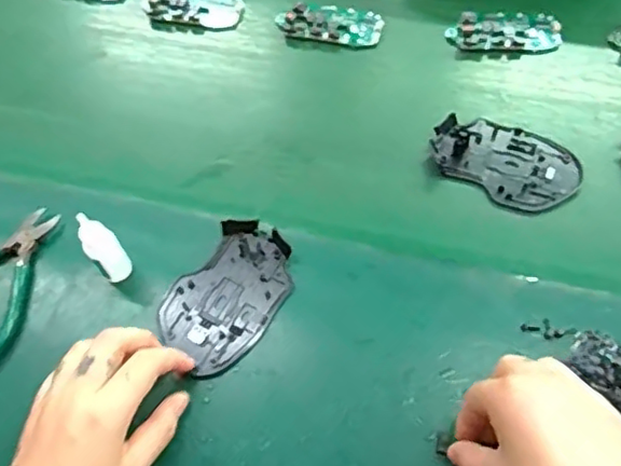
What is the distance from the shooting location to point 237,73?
0.59m

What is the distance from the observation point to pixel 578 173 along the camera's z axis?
1.661ft

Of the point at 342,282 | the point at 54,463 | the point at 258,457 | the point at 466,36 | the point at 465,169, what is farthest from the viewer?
the point at 466,36

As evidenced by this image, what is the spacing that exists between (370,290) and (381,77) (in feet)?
0.69

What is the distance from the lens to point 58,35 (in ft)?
2.04

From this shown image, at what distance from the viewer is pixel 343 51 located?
23.41 inches

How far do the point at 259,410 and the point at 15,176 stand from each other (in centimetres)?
28.6

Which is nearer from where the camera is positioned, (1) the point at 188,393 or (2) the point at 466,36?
(1) the point at 188,393

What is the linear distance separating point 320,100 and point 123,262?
0.726 feet

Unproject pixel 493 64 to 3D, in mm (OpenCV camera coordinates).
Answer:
(164, -151, 574)

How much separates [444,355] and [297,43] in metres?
0.33

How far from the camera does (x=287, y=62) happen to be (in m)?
0.60

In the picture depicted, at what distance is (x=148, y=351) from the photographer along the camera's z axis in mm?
399

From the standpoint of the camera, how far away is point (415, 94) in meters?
0.55

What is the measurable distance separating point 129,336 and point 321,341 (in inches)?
5.05

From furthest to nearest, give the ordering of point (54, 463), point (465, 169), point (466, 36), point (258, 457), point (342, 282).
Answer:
point (466, 36) > point (465, 169) > point (342, 282) > point (258, 457) > point (54, 463)

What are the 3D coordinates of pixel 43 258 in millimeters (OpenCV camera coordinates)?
(-204, 19, 491)

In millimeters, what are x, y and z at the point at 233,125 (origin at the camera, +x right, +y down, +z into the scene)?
(-67, -93, 554)

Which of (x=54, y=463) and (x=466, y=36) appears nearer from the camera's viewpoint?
(x=54, y=463)

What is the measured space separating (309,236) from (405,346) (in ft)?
0.36

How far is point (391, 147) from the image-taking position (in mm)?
529

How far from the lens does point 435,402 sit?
16.42 inches
